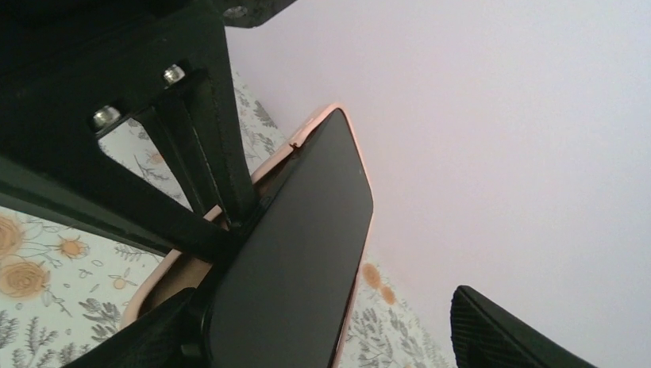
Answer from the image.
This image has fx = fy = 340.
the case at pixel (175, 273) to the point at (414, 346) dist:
0.491m
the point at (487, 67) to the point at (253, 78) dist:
0.357m
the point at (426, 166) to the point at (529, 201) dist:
0.131m
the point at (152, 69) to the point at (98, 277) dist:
0.278m
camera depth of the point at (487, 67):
0.396m
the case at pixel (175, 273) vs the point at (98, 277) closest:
The case at pixel (175, 273)
